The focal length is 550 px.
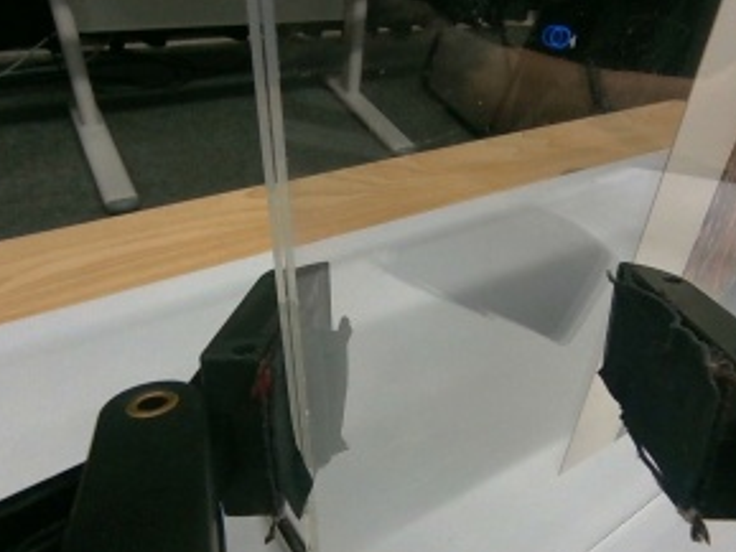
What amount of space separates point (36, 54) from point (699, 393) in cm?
198.8

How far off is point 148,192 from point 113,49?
74.8 cm

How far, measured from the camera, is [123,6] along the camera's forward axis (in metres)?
1.41

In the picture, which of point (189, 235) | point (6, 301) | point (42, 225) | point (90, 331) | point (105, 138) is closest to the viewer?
point (90, 331)

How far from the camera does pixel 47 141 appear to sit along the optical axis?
4.791 feet

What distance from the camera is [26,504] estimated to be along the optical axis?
0.06 metres

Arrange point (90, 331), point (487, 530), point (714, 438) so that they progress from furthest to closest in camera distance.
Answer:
point (90, 331) > point (487, 530) > point (714, 438)

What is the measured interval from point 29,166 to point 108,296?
1.35m

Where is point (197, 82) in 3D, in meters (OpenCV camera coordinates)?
(-0.530, -0.608, 1.797)

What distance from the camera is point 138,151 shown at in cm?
146.7

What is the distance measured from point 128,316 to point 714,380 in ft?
0.74

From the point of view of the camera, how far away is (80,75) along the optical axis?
4.614 feet

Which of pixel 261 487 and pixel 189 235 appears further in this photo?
pixel 189 235

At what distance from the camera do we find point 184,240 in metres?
0.31

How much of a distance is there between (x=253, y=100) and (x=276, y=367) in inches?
70.57

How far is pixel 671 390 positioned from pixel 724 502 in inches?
0.63

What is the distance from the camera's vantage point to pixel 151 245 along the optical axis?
301mm

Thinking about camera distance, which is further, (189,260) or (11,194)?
(11,194)

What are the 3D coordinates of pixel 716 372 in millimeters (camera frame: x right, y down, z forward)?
(45, 13, 67)

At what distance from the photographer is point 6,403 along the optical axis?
206 millimetres

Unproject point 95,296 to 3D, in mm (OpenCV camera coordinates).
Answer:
(-127, 10, 271)

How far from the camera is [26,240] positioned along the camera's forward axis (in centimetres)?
29.4

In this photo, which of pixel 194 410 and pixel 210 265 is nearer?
pixel 194 410
